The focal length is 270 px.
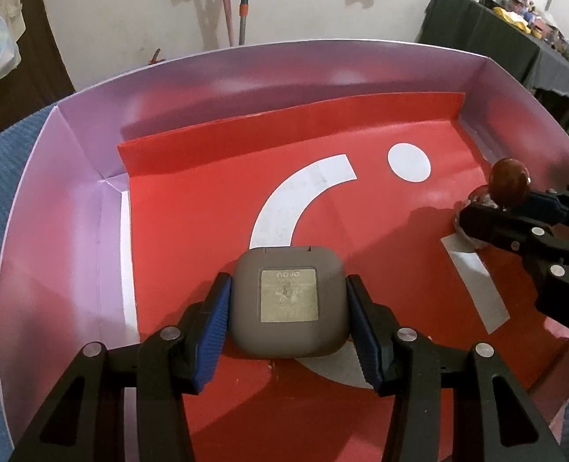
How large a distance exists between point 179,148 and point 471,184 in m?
0.196

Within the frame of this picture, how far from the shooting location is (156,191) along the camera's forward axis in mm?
149

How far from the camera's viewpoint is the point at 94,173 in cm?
14.3

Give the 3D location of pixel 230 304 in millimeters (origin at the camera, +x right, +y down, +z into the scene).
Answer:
(-22, 30, 107)

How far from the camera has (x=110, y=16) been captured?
0.680m

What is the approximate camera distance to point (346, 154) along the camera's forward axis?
0.548 feet

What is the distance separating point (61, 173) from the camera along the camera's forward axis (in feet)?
0.343

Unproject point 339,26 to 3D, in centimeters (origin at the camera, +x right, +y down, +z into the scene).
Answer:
(26.2, -96.1, 101.0)

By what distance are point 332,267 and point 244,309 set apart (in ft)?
0.128

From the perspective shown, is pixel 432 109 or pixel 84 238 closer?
pixel 84 238

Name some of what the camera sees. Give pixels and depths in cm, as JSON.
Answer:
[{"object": "rounded grey-brown case", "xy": [287, 300], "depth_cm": 10.4}, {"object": "shallow box", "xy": [68, 204], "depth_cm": 11.2}]

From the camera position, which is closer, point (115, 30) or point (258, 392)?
point (258, 392)

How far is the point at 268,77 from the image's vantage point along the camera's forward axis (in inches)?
5.25

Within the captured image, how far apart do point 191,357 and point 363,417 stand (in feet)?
0.268

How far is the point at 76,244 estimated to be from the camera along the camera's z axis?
117 mm

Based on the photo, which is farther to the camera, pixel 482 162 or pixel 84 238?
pixel 482 162

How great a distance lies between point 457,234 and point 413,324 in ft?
0.214

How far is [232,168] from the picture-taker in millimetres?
158
